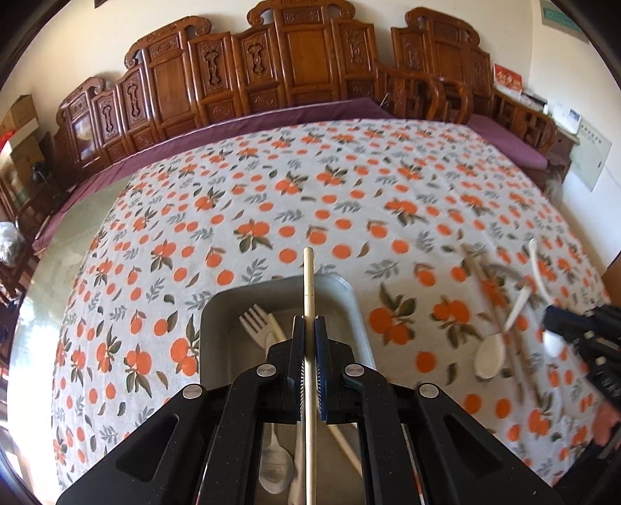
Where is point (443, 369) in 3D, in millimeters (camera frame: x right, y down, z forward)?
(123, 97, 180)

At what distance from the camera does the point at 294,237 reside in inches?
11.44

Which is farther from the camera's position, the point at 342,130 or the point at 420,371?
the point at 342,130

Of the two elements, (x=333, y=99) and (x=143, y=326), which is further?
(x=333, y=99)

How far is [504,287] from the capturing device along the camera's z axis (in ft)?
0.718

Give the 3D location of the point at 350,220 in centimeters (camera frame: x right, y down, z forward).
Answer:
(5.2, -5.7, 30.1)

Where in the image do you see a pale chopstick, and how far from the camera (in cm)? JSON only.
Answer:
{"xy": [309, 280], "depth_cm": 13.2}

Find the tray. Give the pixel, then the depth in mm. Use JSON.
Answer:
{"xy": [351, 299], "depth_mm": 180}

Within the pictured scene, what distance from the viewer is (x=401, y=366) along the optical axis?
188 millimetres

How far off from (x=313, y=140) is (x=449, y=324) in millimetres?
432

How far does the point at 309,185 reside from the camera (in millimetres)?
355

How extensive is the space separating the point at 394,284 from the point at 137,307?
1.023ft

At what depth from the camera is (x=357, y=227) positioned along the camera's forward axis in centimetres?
29.3

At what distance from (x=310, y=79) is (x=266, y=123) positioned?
36.4cm

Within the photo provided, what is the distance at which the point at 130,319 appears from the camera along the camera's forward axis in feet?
0.771

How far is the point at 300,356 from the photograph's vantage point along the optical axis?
8.9 cm

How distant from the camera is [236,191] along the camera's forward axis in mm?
365

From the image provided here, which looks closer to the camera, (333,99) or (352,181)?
(352,181)

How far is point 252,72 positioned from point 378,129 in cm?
82.7
